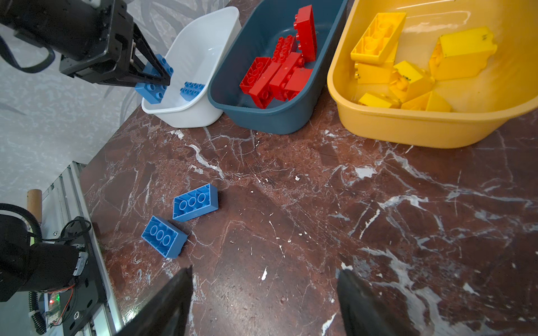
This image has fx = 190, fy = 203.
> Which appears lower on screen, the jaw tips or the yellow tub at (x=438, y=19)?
The jaw tips
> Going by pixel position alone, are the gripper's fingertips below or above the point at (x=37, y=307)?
Above
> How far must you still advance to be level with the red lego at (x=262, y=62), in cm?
32.5 centimeters
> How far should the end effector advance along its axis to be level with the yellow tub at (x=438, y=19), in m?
0.250 meters
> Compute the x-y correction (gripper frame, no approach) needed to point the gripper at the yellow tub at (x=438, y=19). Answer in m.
Right by 0.242 meters, then up by 0.142 meters
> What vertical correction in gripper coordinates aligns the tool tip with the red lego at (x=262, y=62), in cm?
Up by 9.5 centimeters
